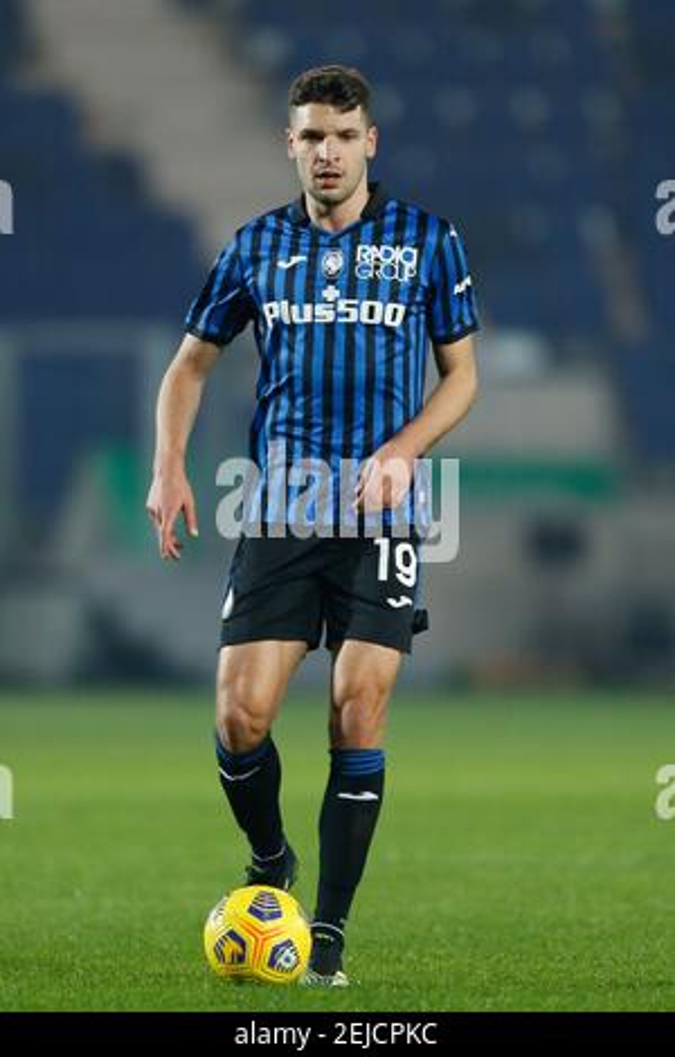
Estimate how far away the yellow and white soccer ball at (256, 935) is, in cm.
1022.7
